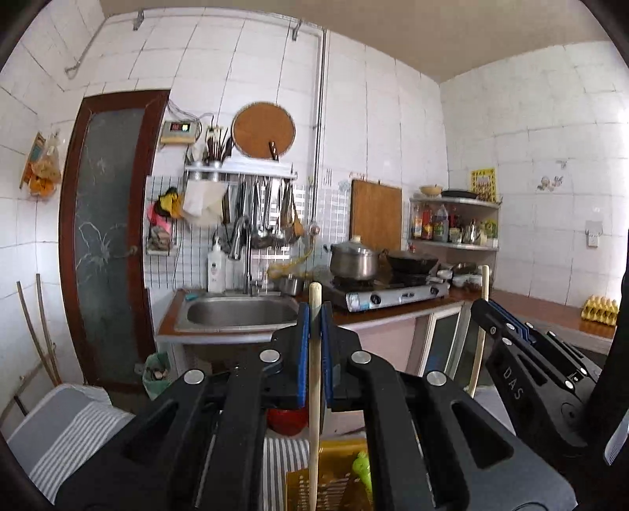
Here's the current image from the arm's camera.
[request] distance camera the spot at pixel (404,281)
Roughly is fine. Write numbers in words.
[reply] one hundred twenty-six centimetres
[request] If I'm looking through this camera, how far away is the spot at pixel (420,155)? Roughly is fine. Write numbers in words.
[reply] one hundred seventy-five centimetres
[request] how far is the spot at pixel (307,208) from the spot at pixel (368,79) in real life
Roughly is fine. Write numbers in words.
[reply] one hundred seventeen centimetres
